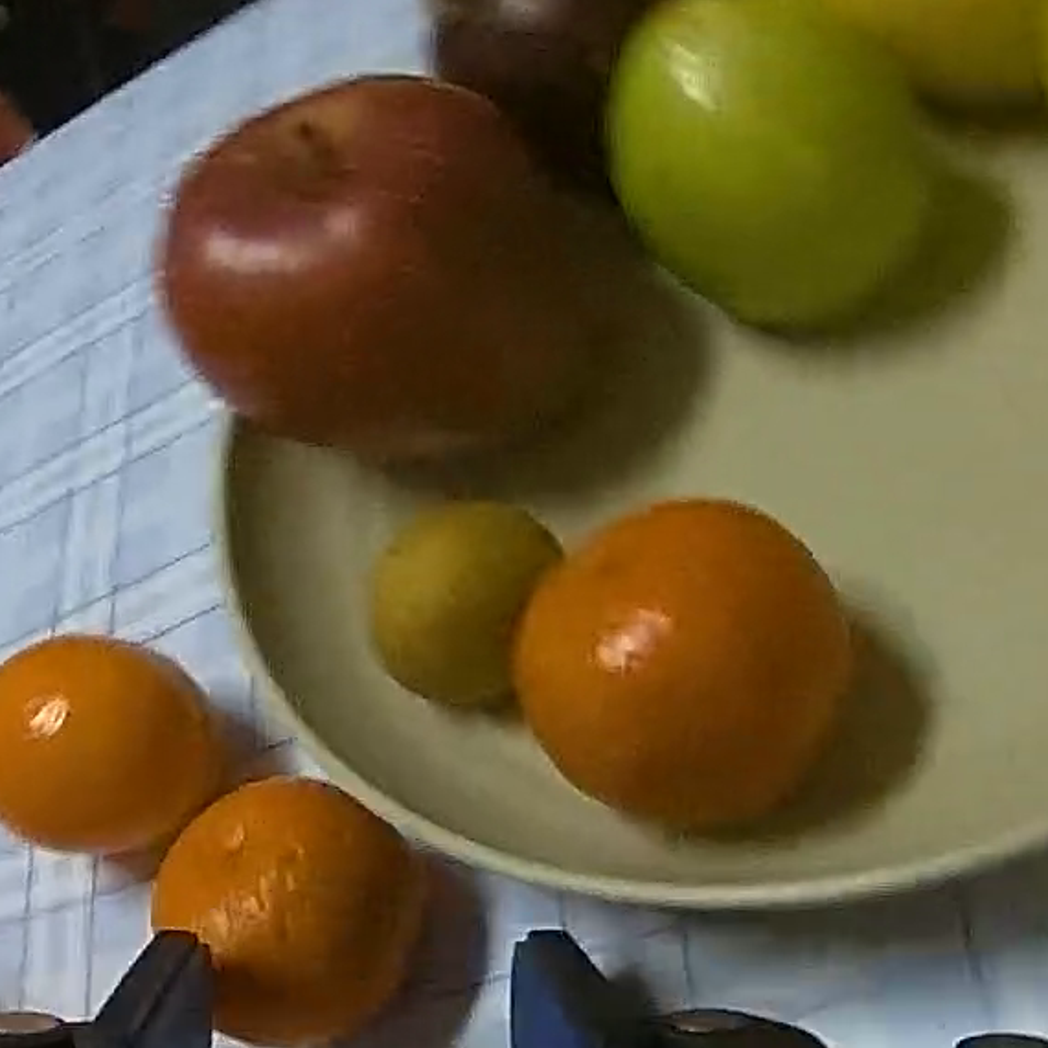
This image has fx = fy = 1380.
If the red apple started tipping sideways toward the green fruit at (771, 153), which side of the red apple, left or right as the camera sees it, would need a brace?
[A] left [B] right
B
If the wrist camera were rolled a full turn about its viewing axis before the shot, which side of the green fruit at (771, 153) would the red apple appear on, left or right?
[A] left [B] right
A
